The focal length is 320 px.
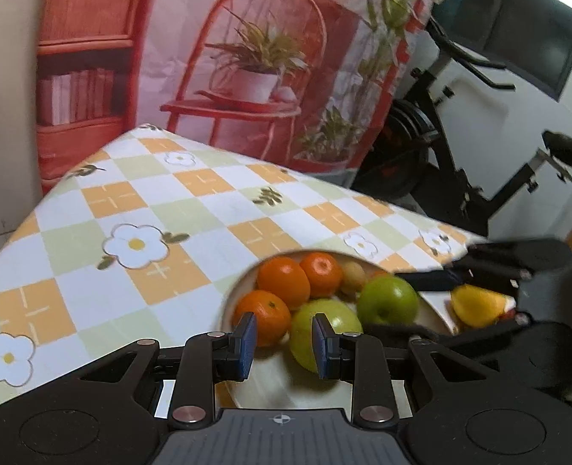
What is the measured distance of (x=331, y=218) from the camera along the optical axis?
0.38 metres

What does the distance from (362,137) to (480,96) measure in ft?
2.26

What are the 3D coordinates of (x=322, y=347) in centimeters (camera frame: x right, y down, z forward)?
(1.3, 4.2, 11.1)

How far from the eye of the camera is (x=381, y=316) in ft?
0.66

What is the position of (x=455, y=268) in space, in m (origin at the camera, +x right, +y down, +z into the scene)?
(0.120, 0.025, 0.203)

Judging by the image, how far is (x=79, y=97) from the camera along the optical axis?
1.549 ft

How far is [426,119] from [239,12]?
3.114 feet

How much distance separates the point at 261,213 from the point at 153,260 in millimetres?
136

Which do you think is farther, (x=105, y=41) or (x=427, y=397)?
(x=105, y=41)

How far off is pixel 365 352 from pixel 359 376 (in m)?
0.02

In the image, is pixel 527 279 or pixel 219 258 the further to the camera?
pixel 219 258

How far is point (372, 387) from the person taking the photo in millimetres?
70

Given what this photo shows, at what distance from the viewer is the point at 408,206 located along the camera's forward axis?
1.45 metres

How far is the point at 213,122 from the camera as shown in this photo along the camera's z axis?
0.75 meters

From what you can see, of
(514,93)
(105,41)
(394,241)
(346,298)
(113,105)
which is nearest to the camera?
(346,298)

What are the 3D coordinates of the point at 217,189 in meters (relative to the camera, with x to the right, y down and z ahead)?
(-0.077, -0.048, 0.352)

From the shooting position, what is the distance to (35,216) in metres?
0.23

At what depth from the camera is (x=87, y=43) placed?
41.4 centimetres

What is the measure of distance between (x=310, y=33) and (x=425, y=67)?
2.437 ft

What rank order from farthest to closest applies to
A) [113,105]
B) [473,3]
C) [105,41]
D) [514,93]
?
[473,3], [514,93], [113,105], [105,41]

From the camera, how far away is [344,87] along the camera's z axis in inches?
38.98

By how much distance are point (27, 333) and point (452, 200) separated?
1379 millimetres
